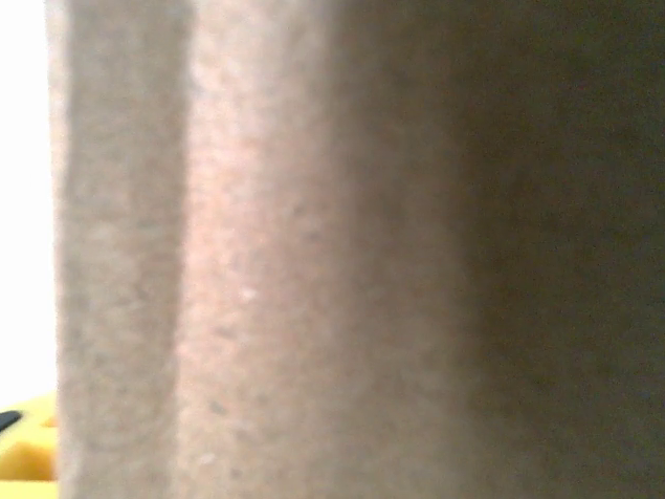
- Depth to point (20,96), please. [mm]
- About 446 mm.
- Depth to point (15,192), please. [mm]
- About 460 mm.
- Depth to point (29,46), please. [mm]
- About 441 mm.
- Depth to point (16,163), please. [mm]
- About 457 mm.
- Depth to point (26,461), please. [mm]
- About 57 mm.
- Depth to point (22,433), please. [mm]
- About 58 mm.
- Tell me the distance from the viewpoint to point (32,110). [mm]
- About 451 mm.
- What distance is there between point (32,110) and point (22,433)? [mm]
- About 521 mm.
